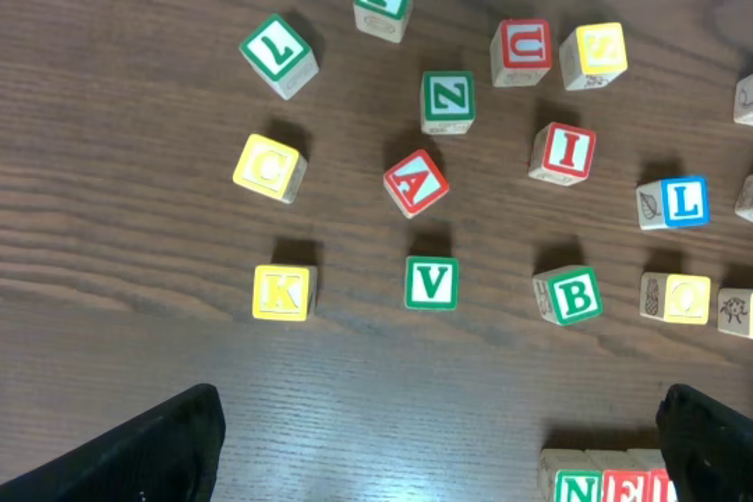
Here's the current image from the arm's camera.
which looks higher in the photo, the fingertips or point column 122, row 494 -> the fingertips
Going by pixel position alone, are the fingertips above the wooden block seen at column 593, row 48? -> no
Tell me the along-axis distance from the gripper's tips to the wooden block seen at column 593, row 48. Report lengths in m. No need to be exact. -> 0.23 m
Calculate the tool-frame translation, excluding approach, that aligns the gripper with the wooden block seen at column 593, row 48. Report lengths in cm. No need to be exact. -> 10 cm right and 6 cm up
